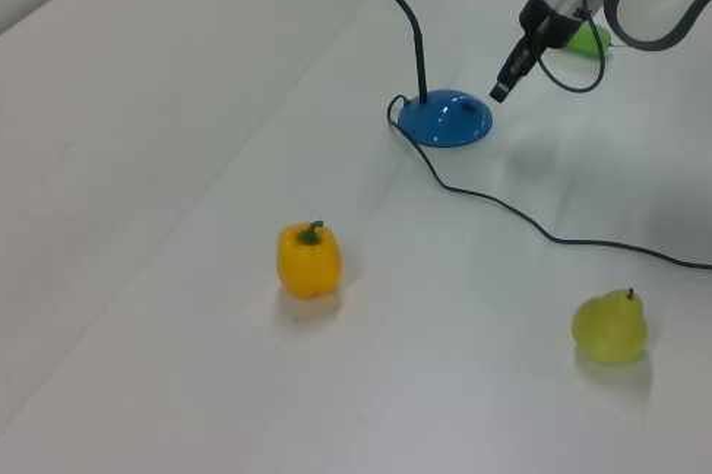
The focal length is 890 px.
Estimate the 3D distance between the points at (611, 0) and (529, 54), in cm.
17.9
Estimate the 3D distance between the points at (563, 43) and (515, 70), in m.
0.070
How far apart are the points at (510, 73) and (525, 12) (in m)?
0.080
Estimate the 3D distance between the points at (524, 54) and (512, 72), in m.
0.028
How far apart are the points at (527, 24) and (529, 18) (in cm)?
0.9
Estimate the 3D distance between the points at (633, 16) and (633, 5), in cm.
1.3
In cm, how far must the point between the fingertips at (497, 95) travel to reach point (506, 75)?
8.5
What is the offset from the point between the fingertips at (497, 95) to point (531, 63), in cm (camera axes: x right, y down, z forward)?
3.8, -3.6, -7.1
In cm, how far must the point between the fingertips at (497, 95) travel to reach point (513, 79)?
8.9
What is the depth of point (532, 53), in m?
1.140
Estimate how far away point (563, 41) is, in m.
1.133
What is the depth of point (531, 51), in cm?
113.9
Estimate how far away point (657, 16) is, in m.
0.950
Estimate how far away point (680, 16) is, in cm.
94.8
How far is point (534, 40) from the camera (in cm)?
113.1
